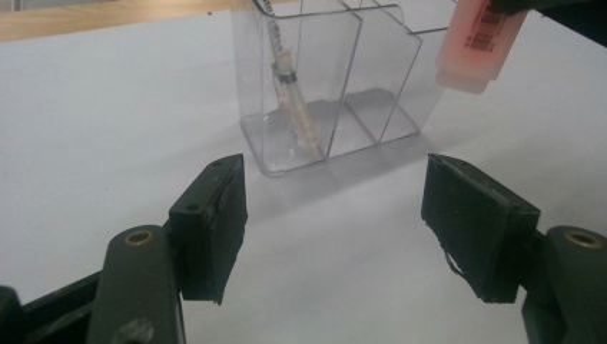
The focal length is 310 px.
Q1. What's the range from the camera to the spot at pixel (510, 63), in cm?
A1. roughly 31.8 centimetres

Q2. What's the range from the camera to the spot at pixel (331, 162), in cm?
A2. roughly 20.9 centimetres

Q3. What's the range from the camera to the spot at pixel (517, 270), in cm?
A3. roughly 7.3 centimetres

Q4. What's the range from the camera to the spot at pixel (275, 232), in cm?
A4. roughly 17.3 centimetres

Q5. What's the range from the camera to the spot at pixel (427, 271), in cm?
A5. roughly 16.7 centimetres

Q6. What's the range from the camera to the spot at pixel (95, 88), in cm?
A6. roughly 23.5 centimetres

